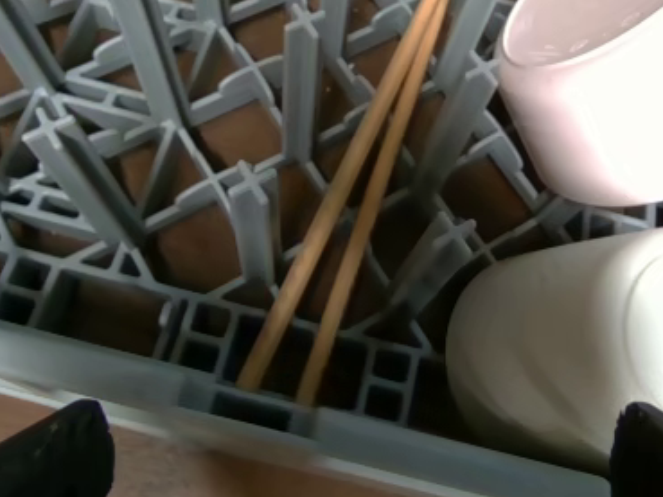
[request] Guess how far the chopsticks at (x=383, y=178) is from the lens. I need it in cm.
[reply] About 21.6 cm from the camera.
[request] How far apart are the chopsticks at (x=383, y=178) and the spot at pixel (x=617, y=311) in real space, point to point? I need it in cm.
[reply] Around 10.4 cm.
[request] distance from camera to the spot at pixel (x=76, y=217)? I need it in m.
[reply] Estimated at 0.226 m.
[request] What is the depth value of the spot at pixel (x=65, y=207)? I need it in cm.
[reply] Depth: 22.5 cm.
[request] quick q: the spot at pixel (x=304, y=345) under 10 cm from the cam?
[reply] no
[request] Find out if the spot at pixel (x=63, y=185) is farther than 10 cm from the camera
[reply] yes
